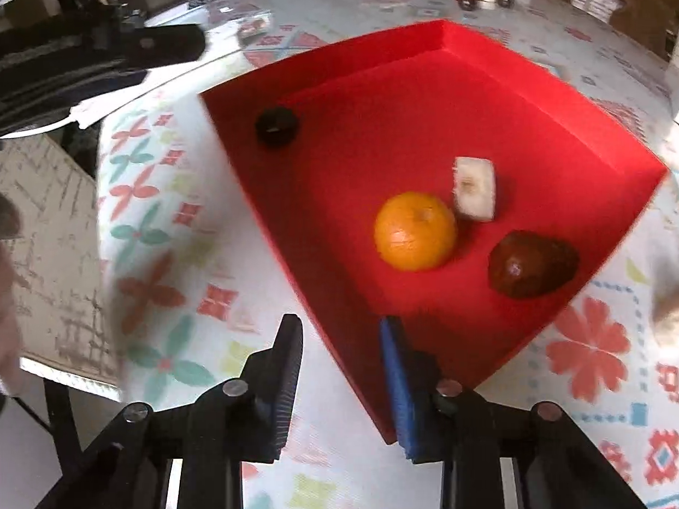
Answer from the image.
the pale fruit slice at pixel [476, 189] to the red tray at pixel [400, 90] straight line - 125 mm.
the red tray vs the dark red date nearer camera - The dark red date.
the small dark fruit width estimate - 29 mm.
